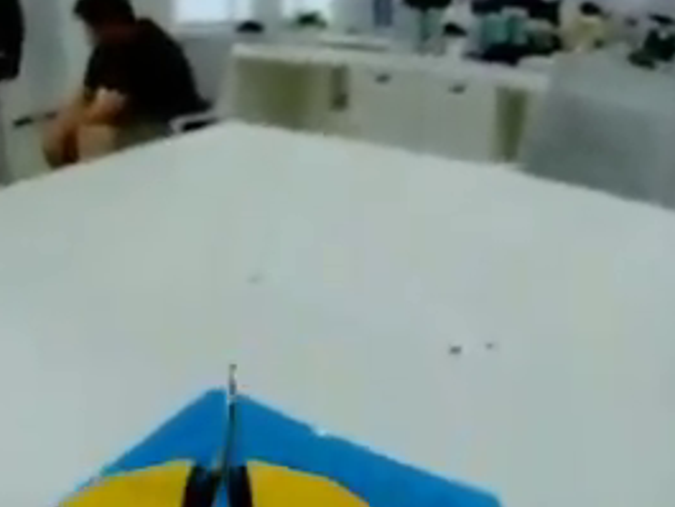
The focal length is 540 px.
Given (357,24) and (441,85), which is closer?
(441,85)

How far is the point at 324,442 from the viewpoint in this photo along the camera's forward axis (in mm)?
265

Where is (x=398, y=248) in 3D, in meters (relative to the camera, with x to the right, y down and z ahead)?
(0.070, -0.005, 0.611)

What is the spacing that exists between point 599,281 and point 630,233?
0.623 feet

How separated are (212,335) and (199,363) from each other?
0.127ft

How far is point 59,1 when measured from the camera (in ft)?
11.439

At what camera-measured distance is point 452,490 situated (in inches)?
9.41

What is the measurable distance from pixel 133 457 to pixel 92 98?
199.7cm

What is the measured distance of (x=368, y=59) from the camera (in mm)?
2756

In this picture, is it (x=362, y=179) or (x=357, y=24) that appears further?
(x=357, y=24)

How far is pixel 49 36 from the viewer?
12.425ft

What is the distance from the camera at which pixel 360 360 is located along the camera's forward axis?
0.419 meters

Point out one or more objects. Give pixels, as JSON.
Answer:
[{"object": "thin tweezers", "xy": [233, 403]}]

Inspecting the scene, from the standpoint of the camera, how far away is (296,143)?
3.309 feet

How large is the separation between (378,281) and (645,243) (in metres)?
0.417

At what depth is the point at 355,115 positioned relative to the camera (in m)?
2.746

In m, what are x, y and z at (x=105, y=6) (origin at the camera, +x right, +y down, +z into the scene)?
(-0.852, -0.941, 1.745)

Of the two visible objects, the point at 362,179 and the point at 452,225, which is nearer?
the point at 452,225
